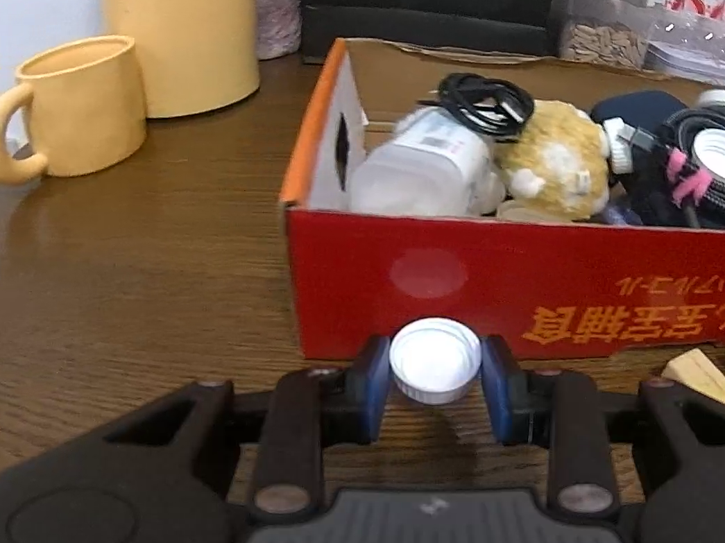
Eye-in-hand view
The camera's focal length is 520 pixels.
Which side of the yellow eraser block at (690, 368) needs a block so the plush toy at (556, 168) can't slide sideways into it, right or left, from the camera's view? -> left
Reading the objects left to right like words in a sentence, does the plush toy come after or before the yellow eraser block at (690, 368)? -> before
